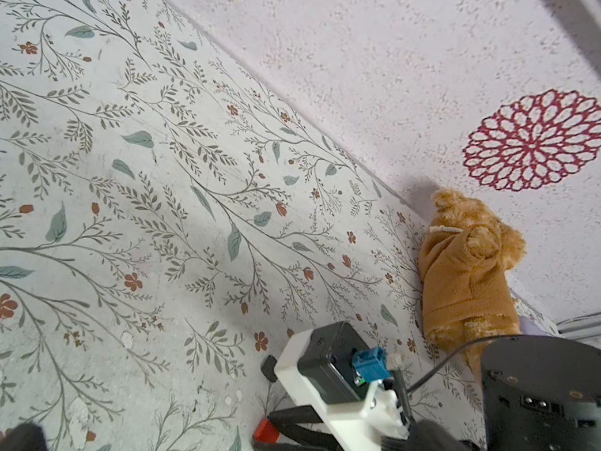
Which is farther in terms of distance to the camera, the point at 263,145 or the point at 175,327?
the point at 263,145

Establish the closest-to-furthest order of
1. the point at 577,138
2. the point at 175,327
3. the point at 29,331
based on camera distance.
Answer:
1. the point at 29,331
2. the point at 175,327
3. the point at 577,138

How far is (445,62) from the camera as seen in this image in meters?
0.528

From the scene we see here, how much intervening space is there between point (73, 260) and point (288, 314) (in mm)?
205

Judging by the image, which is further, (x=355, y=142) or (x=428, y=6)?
(x=355, y=142)

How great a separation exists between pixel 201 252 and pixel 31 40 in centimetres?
23.8

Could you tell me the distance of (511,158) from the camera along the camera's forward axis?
0.632 metres

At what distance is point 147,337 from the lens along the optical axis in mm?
281

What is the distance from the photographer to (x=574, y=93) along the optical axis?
55.4 cm

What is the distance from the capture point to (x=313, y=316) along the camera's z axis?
1.350 feet

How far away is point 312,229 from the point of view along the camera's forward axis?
1.544ft

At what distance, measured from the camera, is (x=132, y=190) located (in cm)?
32.7

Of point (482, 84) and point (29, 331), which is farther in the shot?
point (482, 84)

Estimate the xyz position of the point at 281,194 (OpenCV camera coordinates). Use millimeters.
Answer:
(-27, -34, 458)

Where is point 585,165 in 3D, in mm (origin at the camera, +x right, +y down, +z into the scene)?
(400, -81, 634)

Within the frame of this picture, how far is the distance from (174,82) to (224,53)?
0.355 feet

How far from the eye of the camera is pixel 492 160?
636mm

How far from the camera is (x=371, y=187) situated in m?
0.602

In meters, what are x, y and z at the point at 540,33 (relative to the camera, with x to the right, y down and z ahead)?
(0.271, -0.208, 0.499)

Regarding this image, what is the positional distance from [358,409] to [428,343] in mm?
358

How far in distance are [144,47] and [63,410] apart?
349mm

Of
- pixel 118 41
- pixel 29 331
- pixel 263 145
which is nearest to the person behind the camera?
pixel 29 331

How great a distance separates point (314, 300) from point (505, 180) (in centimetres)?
40.8
